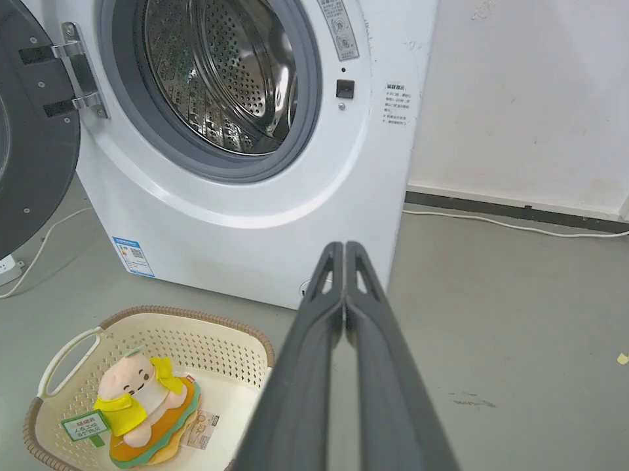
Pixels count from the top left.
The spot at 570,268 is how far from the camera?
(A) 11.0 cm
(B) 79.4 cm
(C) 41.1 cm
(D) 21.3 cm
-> B
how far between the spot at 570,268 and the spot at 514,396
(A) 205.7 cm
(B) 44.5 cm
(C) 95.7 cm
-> B
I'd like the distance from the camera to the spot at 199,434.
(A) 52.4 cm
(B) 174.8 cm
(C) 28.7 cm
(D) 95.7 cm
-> A
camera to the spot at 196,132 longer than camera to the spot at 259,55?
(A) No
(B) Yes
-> A
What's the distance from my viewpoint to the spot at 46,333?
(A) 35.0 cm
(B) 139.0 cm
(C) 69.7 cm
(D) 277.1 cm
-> C
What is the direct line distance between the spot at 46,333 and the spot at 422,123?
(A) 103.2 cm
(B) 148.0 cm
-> A
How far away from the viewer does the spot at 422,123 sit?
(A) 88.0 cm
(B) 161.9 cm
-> A
